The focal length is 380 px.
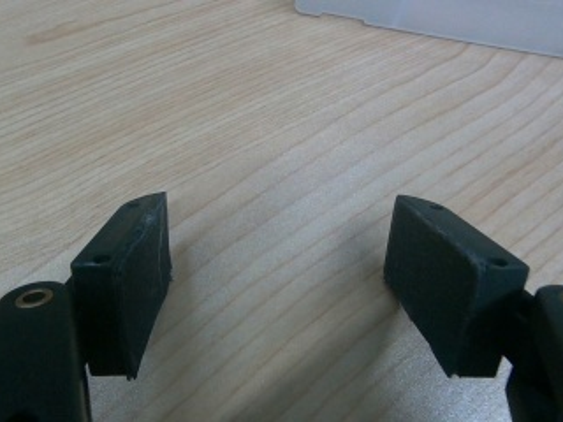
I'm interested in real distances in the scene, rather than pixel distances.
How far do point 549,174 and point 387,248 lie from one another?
68mm

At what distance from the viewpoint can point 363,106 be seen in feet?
0.462

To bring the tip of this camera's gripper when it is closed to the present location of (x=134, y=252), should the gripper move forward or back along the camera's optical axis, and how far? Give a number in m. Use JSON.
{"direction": "back", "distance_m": 0.046}

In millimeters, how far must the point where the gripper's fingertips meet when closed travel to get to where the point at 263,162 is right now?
27

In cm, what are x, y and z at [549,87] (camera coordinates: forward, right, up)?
(15.2, 10.0, 4.6)

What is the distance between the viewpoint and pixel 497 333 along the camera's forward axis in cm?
6.9

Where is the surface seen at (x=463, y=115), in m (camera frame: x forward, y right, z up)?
(0.142, 0.064, 0.034)

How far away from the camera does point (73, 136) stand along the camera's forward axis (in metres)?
0.125

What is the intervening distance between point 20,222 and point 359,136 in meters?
0.113

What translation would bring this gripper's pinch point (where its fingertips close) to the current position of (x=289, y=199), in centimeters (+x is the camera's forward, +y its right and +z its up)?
(0.6, 0.4, 1.1)

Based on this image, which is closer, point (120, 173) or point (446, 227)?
point (446, 227)

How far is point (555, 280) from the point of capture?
11.4 centimetres

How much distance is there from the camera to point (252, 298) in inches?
4.11

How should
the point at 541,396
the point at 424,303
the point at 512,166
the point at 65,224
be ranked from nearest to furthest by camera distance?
the point at 541,396
the point at 424,303
the point at 65,224
the point at 512,166

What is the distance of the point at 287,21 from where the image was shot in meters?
0.161

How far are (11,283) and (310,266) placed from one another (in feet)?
0.278

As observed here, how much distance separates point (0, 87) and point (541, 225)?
190mm

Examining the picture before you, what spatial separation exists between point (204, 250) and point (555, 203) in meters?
0.110

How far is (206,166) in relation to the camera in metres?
0.124

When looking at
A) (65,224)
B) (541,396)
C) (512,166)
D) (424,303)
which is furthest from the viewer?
(512,166)

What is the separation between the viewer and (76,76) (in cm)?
13.8

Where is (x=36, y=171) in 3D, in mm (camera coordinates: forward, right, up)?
(118, -80, 13)

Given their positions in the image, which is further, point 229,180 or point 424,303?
point 229,180

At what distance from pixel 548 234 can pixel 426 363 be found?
0.187ft

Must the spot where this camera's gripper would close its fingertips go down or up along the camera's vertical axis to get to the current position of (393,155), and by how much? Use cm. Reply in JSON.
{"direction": "up", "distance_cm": 2.6}

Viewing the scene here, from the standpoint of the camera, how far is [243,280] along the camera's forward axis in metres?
0.107
